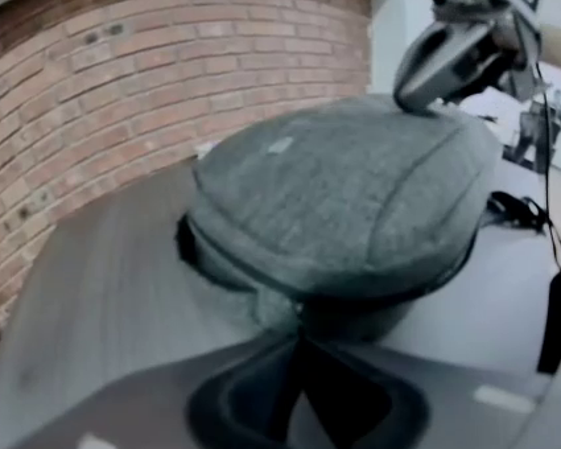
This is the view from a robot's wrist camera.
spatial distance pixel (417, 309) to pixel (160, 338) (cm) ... 20.6
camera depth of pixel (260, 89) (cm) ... 62.4
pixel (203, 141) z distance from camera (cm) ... 61.1
